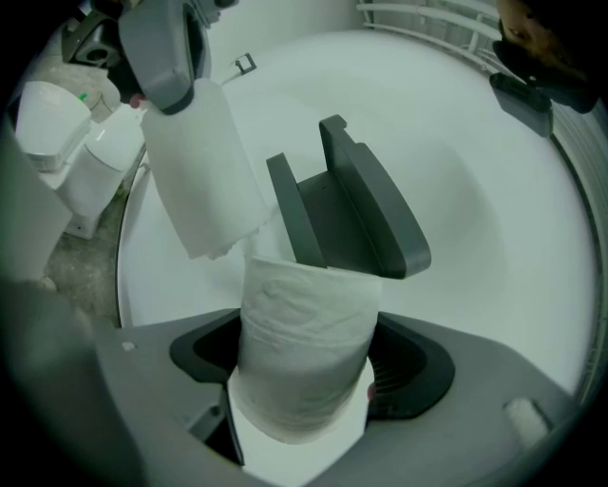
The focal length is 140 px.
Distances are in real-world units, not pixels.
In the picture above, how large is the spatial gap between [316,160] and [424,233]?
7.44 inches

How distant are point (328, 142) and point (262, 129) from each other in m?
0.22

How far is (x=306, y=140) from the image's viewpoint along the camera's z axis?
22.6cm

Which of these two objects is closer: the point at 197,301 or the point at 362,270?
the point at 362,270

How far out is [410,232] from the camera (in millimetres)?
79

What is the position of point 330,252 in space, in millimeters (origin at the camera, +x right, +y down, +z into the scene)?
(30, 14, 176)

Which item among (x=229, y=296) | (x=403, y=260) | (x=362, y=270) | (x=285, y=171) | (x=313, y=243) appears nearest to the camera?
(x=403, y=260)

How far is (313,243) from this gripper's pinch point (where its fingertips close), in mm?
53

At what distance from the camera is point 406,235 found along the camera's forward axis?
0.08 m

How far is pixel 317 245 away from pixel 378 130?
0.25 m

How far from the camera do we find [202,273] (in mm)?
234

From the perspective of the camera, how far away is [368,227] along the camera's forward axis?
15.3 cm

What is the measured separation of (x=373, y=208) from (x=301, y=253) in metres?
0.06

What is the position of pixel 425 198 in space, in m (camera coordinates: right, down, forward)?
(0.164, -0.059, 0.160)

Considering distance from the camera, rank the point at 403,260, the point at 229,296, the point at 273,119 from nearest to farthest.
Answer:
the point at 403,260
the point at 229,296
the point at 273,119

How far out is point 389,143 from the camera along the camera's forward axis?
7.46 inches

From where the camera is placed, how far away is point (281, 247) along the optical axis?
0.20 m

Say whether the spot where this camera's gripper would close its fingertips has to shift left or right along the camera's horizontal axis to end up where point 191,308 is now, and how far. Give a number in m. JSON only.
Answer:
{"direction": "left", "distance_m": 0.226}

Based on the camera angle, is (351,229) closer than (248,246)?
Yes

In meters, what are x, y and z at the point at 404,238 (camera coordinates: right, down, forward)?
(0.061, -0.002, 0.079)

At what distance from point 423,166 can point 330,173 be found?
0.15 m

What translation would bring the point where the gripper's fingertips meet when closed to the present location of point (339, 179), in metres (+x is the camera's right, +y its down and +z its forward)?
(0.055, -0.141, 0.085)

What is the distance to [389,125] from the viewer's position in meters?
0.20

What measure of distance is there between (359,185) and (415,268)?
76 millimetres

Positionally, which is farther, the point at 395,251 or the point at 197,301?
the point at 197,301

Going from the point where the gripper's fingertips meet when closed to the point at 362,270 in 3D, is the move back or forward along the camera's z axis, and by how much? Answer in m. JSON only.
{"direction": "forward", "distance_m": 0.056}

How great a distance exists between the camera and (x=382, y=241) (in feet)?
0.38
